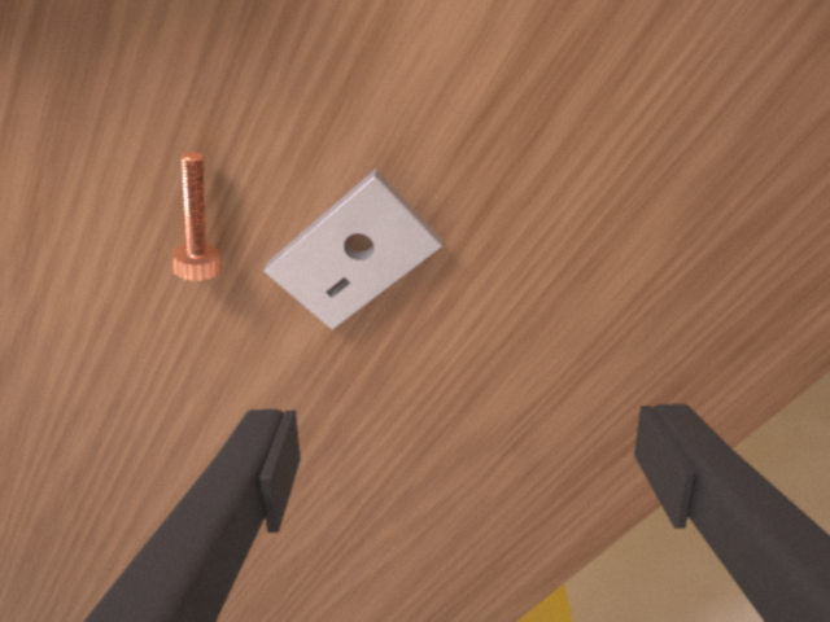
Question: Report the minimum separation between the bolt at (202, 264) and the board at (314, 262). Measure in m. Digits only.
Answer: 0.02

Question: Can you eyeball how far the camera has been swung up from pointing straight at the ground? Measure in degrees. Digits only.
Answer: 34

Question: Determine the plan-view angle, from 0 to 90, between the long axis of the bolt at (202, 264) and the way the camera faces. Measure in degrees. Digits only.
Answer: 8

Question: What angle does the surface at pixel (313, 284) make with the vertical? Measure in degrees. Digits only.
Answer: 90

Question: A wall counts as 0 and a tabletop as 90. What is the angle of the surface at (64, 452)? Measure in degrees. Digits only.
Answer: 90

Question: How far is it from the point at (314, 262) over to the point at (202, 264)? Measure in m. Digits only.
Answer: 0.04

